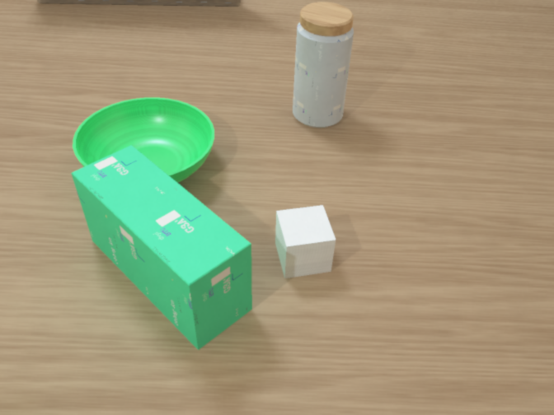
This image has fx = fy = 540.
Query: What's the depth to the box at (167,244)?
Result: Roughly 16.8 inches.
Query: Which is at less depth: the spot at pixel (482,302) or the bowl at (150,132)?
Result: The spot at pixel (482,302).
Query: Compute the depth of the jar at (321,63) in camera coordinates.
Result: Roughly 24.7 inches.
Query: Distance of the spot at pixel (86,74) from the lens?
Result: Roughly 30.3 inches.
Query: Which is closer to the camera if you compare the spot at pixel (318,75) and the cube at (304,241)?
Result: The cube at (304,241).
Query: Is the separation between the spot at pixel (177,1) and the camera under 20 inches?
Result: No.
Query: How far is it from the cube at (304,241) over to the spot at pixel (476,366)?
Result: Roughly 7.2 inches.
Query: If I drew a straight line from the spot at pixel (177,1) to the box at (167,244), how long would it be?
Result: Roughly 25.0 inches.
